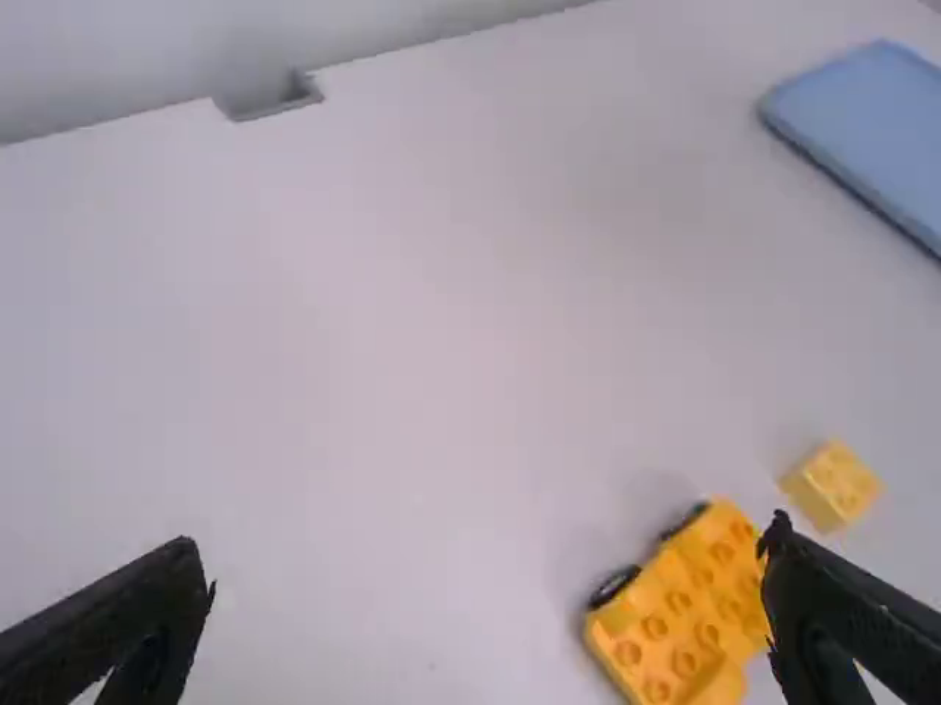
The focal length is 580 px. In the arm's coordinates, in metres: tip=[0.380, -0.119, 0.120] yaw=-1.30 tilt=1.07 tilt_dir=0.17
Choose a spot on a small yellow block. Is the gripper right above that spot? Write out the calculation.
Small yellow block: pixel (831, 485)
Where the gripper would land: (413, 671)
Offset right in the picture ~ 0.202 m
Offset up in the picture ~ 0.083 m
Picture right, in the arm's axes = (cos(yaw), sin(yaw)) = (cos(-1.30), sin(-1.30)) = (0.267, -0.964)
Picture up, in the arm's axes = (-sin(yaw), cos(yaw)) = (0.964, 0.267)
Move = offset right * picture right + offset up * picture up = 0.202 * (0.267, -0.964) + 0.083 * (0.964, 0.267) = (0.134, -0.173) m
Target = tip + move = (0.380, -0.119) + (0.134, -0.173) = (0.514, -0.292) m
Distance to move = sqrt(0.134**2 + (-0.173)**2) = 0.219 m
Lined up (within 0.02 m)? 0.219 >= 0.02, so no
